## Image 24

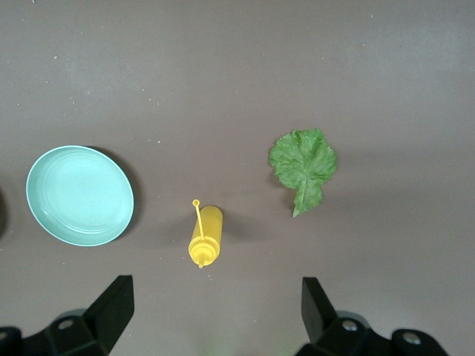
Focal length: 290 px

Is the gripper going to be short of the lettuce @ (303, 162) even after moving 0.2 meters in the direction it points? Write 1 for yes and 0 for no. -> 1
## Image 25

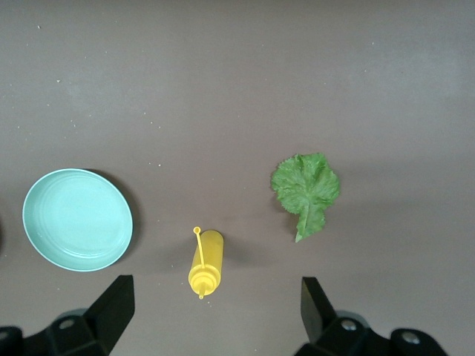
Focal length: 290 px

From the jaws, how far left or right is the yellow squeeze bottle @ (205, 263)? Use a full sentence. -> The left/right displacement of the yellow squeeze bottle @ (205, 263) relative to the tool tip is 0.036 meters to the left.
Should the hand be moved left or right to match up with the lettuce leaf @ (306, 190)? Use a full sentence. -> Horizontally, the lettuce leaf @ (306, 190) is offset from the gripper to the right.
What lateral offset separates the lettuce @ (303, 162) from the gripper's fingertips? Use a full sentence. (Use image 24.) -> Seen from the wrist camera, the lettuce @ (303, 162) is offset from the fingertips by 0.133 meters to the right.
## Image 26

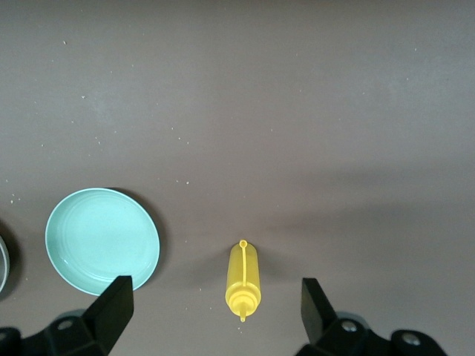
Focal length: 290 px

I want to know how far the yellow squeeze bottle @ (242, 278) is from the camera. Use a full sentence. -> From the viewpoint of this photo, the yellow squeeze bottle @ (242, 278) is 0.397 meters away.
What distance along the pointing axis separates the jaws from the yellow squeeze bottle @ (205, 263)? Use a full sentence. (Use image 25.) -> The axial distance from the jaws to the yellow squeeze bottle @ (205, 263) is 0.250 meters.
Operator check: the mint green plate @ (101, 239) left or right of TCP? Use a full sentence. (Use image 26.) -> The mint green plate @ (101, 239) is positioned to the gripper's left.
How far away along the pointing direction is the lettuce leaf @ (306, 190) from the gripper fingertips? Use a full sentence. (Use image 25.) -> For the fingertips to be even with the lettuce leaf @ (306, 190), the arm must advance 0.365 meters.
